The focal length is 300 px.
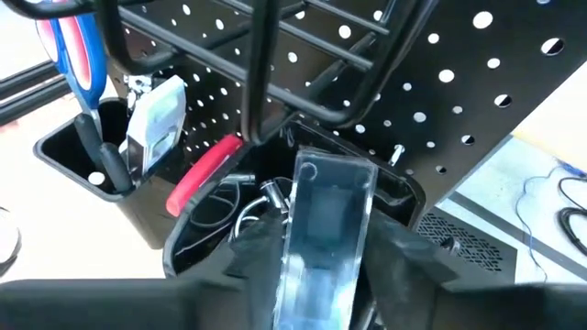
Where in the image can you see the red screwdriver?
(204, 174)

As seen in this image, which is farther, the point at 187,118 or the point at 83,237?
the point at 83,237

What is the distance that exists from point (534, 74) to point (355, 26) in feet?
0.253

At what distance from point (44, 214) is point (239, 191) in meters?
0.361

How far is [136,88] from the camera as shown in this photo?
22.0 cm

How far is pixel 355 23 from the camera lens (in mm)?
134

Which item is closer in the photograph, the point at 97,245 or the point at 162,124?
the point at 162,124

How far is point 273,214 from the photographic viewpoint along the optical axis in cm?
9.7

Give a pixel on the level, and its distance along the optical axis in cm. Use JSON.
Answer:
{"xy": [326, 215], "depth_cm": 9.8}

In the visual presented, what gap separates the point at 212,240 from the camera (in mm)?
161

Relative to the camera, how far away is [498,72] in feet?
0.402

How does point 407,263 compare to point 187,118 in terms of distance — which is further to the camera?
point 187,118

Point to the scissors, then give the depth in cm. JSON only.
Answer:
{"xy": [78, 49], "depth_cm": 21.4}

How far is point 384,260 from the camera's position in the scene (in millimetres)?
83

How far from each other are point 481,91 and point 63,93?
0.613 m

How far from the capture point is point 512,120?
130 millimetres

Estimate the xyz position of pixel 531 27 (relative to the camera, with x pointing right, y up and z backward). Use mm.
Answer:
(88, 52, -109)

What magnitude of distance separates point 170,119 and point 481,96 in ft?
0.604

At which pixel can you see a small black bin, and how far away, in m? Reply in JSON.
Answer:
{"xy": [184, 252], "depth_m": 0.142}

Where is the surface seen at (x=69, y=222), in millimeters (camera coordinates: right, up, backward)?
(-292, -73, -382)

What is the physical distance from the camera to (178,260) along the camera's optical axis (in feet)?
0.450
